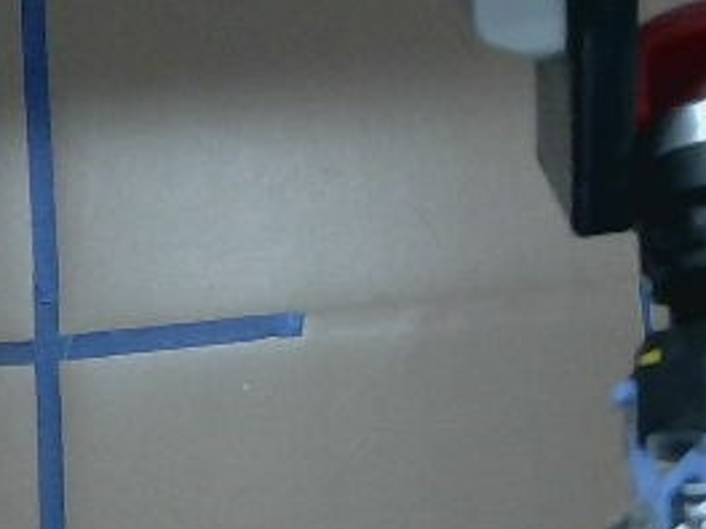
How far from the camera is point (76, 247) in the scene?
1.673 ft

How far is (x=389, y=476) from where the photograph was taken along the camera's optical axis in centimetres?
47.5

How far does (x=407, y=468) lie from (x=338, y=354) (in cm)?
5.2

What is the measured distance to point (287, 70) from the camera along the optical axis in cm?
51.3

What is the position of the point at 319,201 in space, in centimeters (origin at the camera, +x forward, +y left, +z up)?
(50.0, 1.3, 2.5)

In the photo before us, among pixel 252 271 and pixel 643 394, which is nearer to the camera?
pixel 643 394

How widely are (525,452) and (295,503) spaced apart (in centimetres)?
9.0

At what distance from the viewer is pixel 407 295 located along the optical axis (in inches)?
19.21

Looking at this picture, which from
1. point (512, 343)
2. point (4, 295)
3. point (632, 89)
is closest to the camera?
point (632, 89)

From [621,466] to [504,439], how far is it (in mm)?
46

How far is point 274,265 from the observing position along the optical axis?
1.632 ft

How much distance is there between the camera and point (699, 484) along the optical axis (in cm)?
16.7

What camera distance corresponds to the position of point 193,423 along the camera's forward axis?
0.490 meters

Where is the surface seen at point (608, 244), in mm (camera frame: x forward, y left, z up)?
(480, -101, 8)

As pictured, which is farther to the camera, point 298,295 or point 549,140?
point 298,295

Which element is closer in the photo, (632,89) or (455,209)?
(632,89)

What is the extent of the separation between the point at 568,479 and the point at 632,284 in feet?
0.262

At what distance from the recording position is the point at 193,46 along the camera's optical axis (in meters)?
0.520

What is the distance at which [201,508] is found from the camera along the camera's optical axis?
0.483 metres

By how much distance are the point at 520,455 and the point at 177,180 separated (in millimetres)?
177

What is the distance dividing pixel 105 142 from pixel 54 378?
0.319 feet

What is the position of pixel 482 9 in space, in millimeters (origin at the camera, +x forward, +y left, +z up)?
(153, -16, 32)

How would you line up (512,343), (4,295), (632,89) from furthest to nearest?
(4,295)
(512,343)
(632,89)
